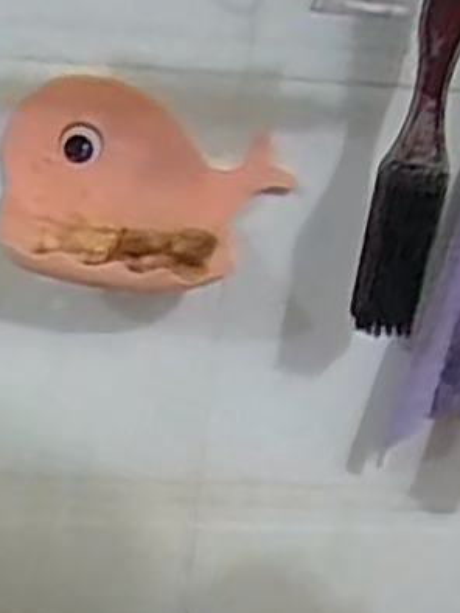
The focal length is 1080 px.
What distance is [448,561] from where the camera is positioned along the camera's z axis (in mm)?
771

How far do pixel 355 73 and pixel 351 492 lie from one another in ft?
0.955

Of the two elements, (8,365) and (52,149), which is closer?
(52,149)

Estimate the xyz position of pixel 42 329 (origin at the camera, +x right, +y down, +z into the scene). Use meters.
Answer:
(-0.114, 0.015, 0.659)

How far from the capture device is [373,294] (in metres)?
0.627

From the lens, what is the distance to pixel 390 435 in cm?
70.5

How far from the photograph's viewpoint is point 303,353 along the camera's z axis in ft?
2.221

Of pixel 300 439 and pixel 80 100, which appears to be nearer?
pixel 80 100

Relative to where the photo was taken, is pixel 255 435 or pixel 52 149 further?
pixel 255 435

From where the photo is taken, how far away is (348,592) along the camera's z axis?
77.8cm

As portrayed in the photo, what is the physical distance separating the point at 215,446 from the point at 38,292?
0.159m

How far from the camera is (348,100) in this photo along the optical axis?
1.966ft

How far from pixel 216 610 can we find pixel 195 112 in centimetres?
36.9

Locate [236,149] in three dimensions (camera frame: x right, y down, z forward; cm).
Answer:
(0.4, -8.6, 61.8)

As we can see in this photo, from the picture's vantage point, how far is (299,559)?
763mm

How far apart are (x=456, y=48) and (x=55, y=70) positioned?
20.7 cm

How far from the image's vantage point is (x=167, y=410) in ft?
2.268

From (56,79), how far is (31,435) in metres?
0.234

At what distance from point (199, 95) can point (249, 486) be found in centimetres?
26.8

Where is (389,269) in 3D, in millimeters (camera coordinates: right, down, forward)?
(90, -20, 619)

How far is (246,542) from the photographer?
75.3cm
